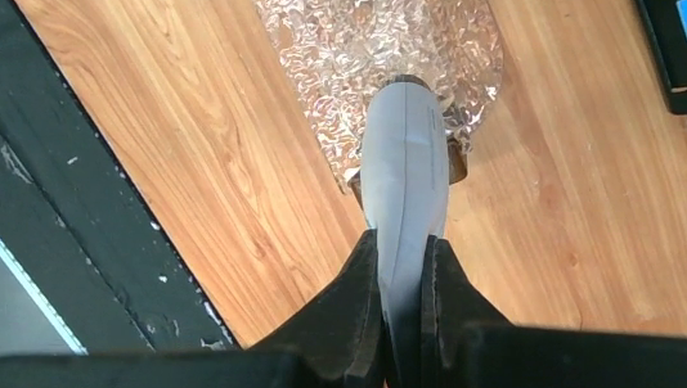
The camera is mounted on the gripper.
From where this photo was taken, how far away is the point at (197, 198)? Around 40.4 centimeters.
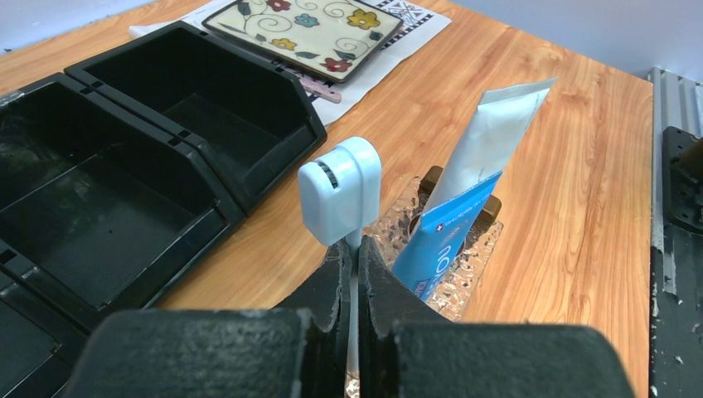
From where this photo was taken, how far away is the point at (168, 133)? Around 25.8 centimeters.
